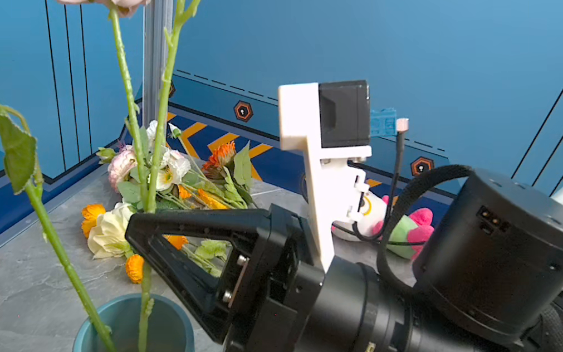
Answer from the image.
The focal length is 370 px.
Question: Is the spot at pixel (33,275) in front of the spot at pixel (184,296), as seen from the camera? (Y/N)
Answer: N

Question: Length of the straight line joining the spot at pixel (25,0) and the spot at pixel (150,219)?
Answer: 480 mm

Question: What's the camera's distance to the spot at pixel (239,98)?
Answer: 832 mm

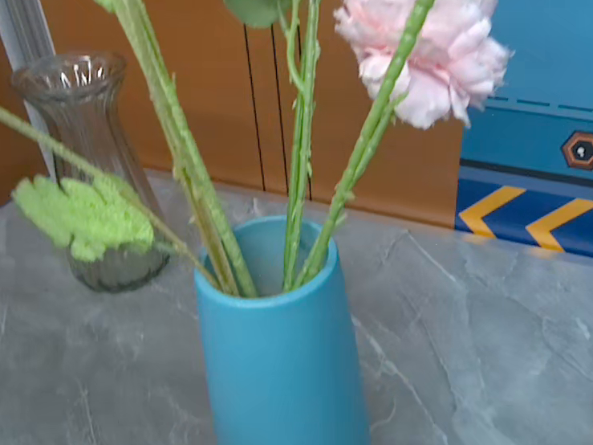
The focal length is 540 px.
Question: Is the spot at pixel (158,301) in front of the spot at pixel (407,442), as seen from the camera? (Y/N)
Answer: N

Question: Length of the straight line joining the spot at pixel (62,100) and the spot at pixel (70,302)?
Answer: 212 mm

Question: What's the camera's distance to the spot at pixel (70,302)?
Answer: 610 mm

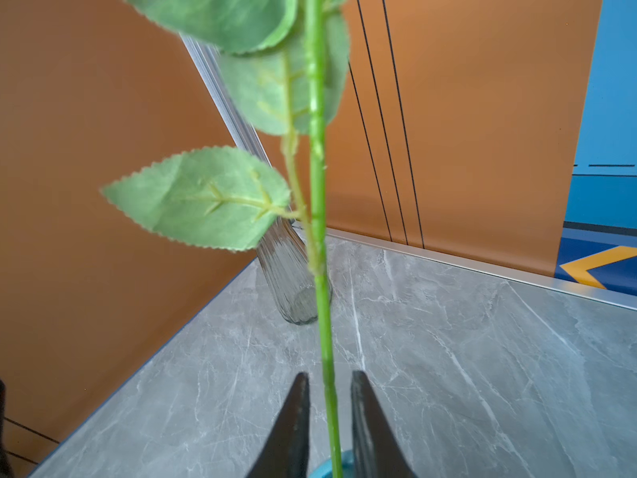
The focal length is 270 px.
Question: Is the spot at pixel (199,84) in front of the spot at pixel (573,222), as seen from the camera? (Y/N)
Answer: N

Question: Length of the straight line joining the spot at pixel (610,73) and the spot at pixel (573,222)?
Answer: 167 mm

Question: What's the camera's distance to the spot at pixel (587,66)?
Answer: 242 mm

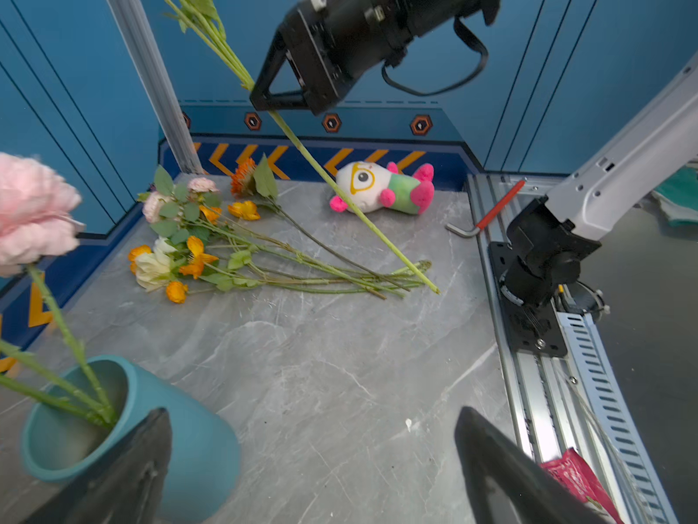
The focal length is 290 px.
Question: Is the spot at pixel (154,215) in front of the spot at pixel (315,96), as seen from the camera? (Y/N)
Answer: N

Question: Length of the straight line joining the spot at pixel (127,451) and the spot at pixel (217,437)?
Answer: 263 mm

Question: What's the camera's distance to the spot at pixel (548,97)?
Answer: 596 mm

